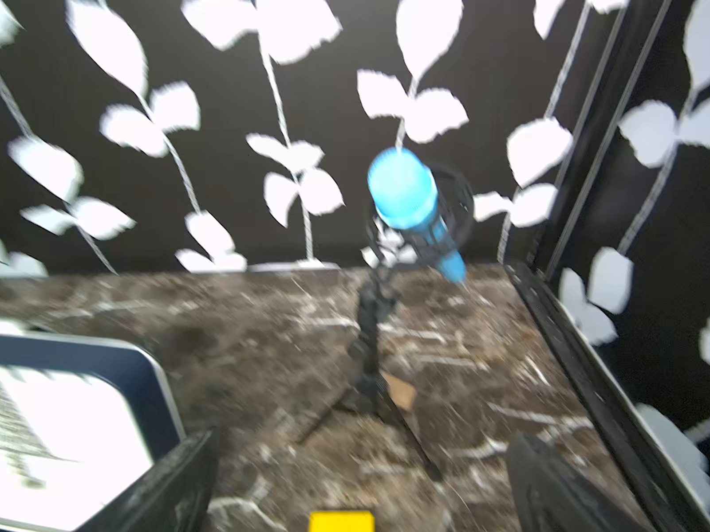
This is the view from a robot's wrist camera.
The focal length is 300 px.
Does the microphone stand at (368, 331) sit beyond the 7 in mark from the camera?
Yes.
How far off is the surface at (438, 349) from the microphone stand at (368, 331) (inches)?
8.8 in.
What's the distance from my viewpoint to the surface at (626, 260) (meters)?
0.428 m.
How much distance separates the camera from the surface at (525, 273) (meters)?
0.589 m.
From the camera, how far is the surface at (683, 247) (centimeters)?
35.1 cm.
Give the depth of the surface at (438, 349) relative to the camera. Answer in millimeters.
444 mm.
